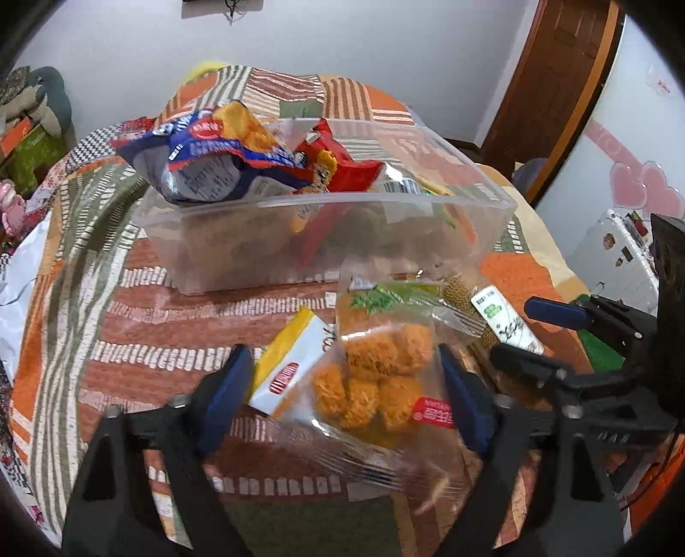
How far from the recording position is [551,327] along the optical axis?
0.179 meters

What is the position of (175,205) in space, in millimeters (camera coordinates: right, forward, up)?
(-93, 122, 40)

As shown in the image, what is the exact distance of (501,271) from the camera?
0.225 metres

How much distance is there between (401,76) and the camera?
4.298ft

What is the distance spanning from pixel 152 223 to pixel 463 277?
0.193 m

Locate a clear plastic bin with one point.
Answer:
(492,201)

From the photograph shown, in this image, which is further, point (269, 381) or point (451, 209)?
point (451, 209)

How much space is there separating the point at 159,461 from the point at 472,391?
0.505ft

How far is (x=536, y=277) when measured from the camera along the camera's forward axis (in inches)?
8.82

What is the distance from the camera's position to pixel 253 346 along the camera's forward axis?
14.4cm

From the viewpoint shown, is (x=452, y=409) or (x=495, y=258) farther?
(x=495, y=258)

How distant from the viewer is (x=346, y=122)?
0.235 m

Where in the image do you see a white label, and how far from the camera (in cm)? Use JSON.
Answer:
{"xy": [505, 321], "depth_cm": 13.7}

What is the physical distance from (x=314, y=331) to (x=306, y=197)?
70mm

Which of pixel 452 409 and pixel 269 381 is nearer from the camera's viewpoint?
pixel 452 409

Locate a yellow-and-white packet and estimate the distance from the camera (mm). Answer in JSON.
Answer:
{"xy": [296, 364], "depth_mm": 117}

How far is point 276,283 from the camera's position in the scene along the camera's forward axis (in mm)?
177

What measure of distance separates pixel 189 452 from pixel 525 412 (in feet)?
0.322

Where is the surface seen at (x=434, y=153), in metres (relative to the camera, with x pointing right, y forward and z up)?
(0.097, 0.246, 0.131)

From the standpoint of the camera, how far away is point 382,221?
0.496 ft

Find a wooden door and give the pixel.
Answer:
(557, 85)
